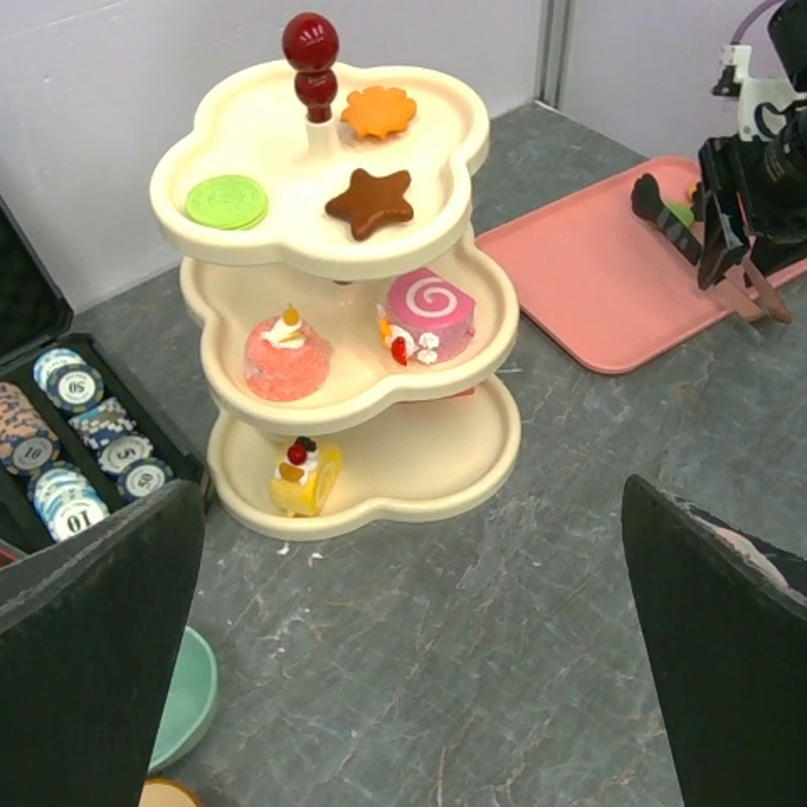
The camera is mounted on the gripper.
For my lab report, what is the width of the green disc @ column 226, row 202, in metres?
~0.044 metres
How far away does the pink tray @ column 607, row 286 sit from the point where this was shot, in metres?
~0.698 metres
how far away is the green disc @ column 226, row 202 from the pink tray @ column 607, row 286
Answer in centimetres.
~41.6 centimetres
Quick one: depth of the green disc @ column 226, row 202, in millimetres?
~397 millimetres
